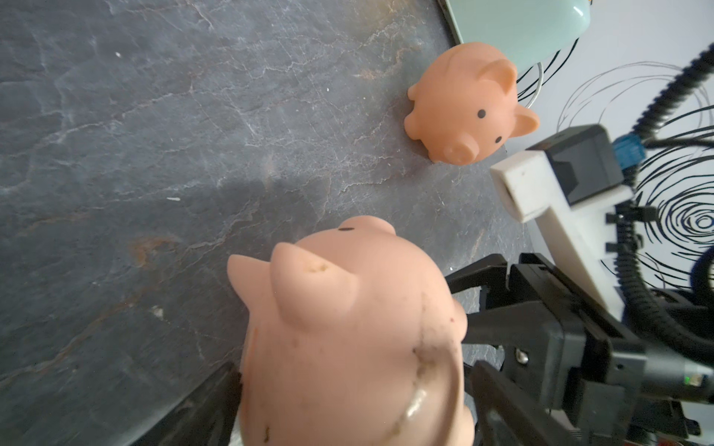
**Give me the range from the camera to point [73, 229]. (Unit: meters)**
I'd say 0.105 meters.

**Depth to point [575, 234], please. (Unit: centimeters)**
Around 12.4 centimeters.

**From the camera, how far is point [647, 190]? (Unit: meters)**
The camera is 0.462 meters from point [647, 190].

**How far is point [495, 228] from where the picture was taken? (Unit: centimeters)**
42.7 centimeters.

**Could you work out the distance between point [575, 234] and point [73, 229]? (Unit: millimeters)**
Somewhere around 229 millimeters.

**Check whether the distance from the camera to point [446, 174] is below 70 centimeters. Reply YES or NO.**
YES

